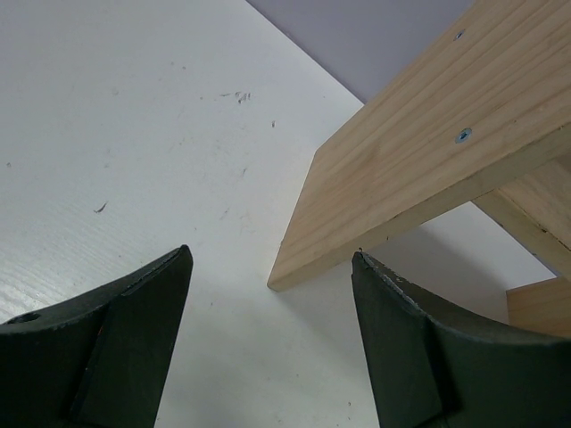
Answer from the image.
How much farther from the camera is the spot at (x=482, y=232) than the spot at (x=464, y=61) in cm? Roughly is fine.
34 centimetres
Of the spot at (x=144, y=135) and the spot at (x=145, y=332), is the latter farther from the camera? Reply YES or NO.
NO
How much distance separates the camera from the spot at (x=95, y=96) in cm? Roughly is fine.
31 centimetres
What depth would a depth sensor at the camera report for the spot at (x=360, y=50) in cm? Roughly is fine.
50 centimetres
